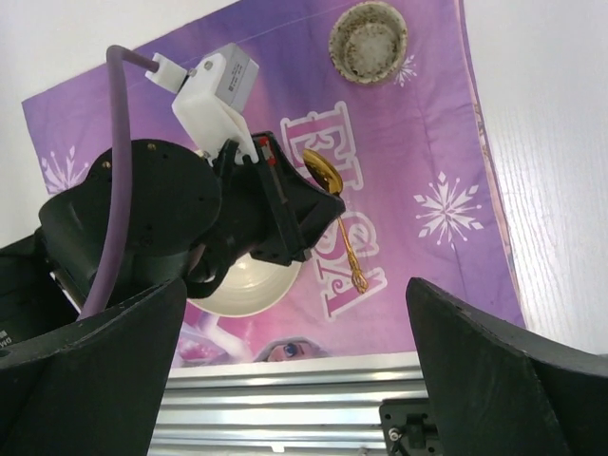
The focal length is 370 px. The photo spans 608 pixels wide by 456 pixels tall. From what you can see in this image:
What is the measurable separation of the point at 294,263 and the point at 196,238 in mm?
266

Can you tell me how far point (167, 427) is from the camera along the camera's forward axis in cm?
53.3

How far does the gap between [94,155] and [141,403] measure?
1.588ft

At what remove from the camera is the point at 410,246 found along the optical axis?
0.385 meters

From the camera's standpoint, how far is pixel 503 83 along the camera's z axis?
342mm

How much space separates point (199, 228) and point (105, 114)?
1.365ft

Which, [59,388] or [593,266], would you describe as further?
[593,266]

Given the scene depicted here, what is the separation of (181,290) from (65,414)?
0.073 m

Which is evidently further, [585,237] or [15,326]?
[585,237]

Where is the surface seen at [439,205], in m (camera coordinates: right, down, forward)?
(0.136, -0.026, 0.372)

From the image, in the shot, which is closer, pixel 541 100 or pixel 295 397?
pixel 541 100

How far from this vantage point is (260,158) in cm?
25.1

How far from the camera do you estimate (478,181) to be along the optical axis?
1.179ft

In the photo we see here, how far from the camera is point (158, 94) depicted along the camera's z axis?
457 millimetres

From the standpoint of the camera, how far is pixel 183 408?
0.519 m

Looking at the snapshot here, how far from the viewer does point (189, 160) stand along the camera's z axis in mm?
172

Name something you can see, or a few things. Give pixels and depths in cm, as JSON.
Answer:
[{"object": "small cup", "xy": [369, 41], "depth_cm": 36.9}]

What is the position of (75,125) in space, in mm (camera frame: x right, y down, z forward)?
(-313, -144, 504)
